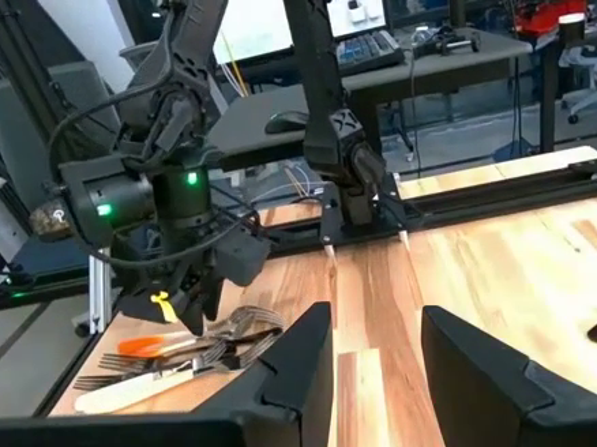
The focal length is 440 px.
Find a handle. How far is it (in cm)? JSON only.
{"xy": [102, 401], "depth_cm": 45.7}
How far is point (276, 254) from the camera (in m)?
0.654
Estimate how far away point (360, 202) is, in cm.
62.2
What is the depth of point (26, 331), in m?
2.239
